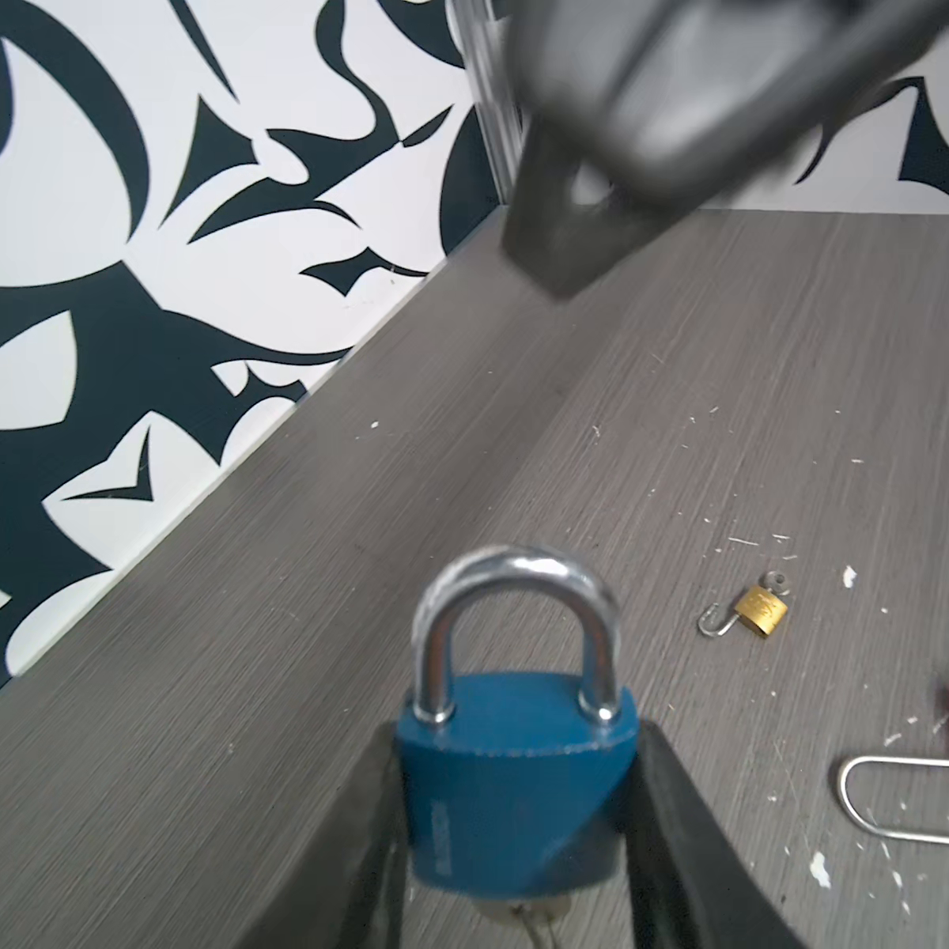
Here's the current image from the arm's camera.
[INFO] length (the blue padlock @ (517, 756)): 0.054 meters
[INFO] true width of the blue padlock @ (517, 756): 0.036 meters
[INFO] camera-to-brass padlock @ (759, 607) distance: 0.293 meters
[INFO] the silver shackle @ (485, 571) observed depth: 0.073 meters
